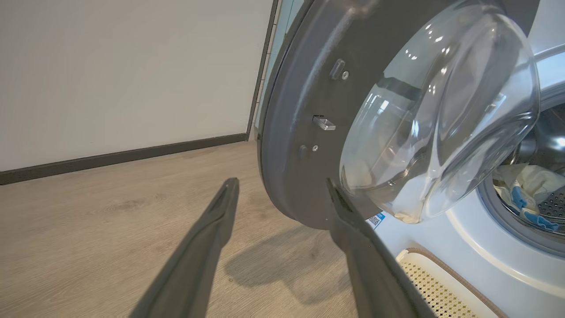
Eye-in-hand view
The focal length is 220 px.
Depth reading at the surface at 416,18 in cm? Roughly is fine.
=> 17 centimetres
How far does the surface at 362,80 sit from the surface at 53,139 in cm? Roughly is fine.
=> 93 centimetres
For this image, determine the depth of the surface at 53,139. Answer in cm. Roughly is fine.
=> 66 centimetres
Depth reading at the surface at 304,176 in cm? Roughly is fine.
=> 24 centimetres
